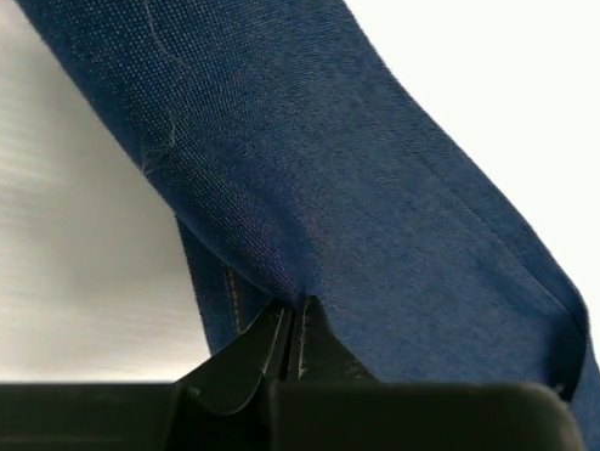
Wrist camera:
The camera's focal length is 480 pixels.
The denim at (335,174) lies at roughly 0.154 m from the camera.
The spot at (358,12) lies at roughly 0.131 m from the camera.
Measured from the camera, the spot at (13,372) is 0.163 m away.
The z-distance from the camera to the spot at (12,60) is 0.116 m.
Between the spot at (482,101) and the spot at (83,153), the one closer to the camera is the spot at (83,153).
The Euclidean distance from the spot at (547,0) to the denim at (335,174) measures 0.081 m.
